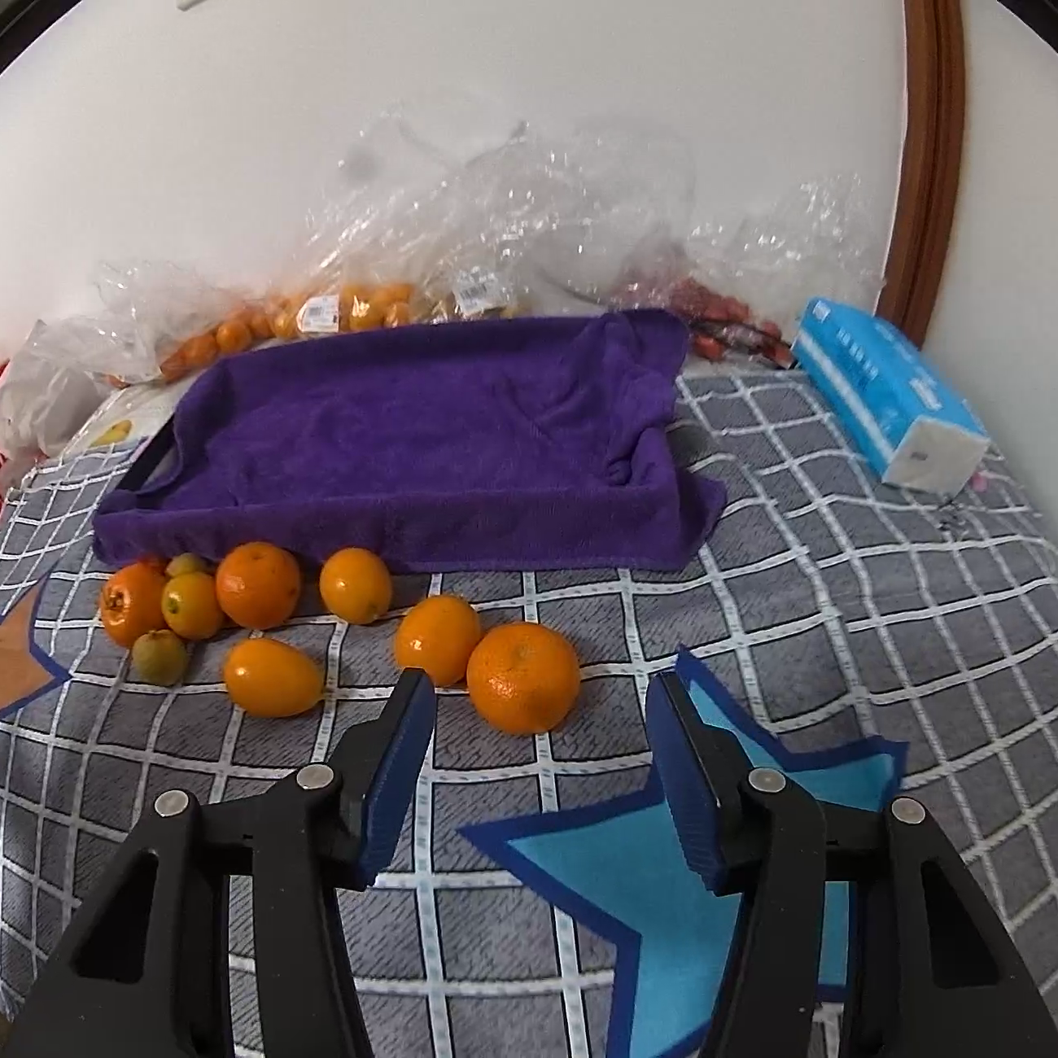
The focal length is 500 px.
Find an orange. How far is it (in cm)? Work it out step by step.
Pixel: (522, 674)
Edges: (467, 678), (579, 678)
Apparent span = 579 - 467 = 112 px
Actual span ≈ 3.8 cm
Depth = focal length * actual span / apparent span = 500 * 3.8 / 112 = 17.0 cm
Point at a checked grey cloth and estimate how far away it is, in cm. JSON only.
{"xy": [847, 608], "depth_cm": 19.5}
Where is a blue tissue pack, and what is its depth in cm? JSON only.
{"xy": [897, 409], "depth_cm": 22.9}
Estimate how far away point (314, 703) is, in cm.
17.5
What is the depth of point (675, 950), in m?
0.12
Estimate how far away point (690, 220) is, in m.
0.41
